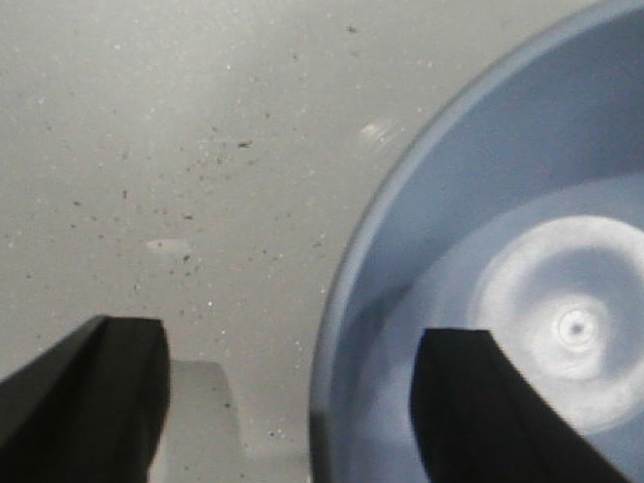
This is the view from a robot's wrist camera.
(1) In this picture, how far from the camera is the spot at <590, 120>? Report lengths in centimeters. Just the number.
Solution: 13
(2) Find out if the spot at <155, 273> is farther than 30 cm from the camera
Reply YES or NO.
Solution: NO
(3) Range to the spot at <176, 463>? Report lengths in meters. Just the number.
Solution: 0.16
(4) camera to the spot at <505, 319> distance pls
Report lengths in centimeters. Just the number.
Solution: 16
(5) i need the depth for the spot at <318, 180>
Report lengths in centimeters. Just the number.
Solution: 15
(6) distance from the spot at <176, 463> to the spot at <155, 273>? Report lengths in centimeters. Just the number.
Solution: 5
